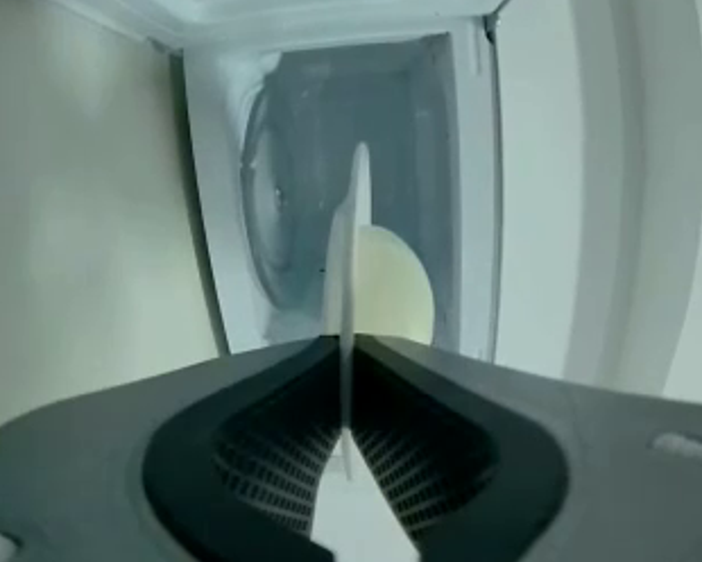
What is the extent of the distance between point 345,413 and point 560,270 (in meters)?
0.672

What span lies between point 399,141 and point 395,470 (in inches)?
17.66

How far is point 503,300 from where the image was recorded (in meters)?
0.672

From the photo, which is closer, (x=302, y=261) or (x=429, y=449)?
(x=429, y=449)

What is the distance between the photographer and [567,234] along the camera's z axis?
610 millimetres

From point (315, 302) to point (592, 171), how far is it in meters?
0.564

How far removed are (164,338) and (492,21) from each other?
33.0 centimetres

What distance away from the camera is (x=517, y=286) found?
25.92 inches

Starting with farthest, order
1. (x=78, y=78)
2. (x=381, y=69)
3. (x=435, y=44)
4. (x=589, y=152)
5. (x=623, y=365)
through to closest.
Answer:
(x=623, y=365), (x=589, y=152), (x=381, y=69), (x=435, y=44), (x=78, y=78)

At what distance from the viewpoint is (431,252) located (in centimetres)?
47.9

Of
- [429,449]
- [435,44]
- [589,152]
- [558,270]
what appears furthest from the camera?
[558,270]

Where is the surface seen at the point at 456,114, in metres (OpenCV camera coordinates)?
(0.077, -0.115, 0.218)

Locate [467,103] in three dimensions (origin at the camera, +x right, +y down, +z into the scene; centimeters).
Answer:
(8.5, -12.2, 21.2)

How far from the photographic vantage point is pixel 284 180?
0.396 meters

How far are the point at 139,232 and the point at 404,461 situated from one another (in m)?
0.207

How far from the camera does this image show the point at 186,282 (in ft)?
0.895

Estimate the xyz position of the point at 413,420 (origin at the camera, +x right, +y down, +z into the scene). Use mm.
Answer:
(16, 37, 92)

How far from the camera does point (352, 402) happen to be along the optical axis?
12.0 centimetres

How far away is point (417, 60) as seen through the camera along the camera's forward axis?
0.307 metres

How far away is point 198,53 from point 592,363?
0.951m

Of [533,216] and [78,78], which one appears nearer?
[78,78]

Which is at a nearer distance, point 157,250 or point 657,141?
point 157,250

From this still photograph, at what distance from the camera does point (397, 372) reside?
9.7cm
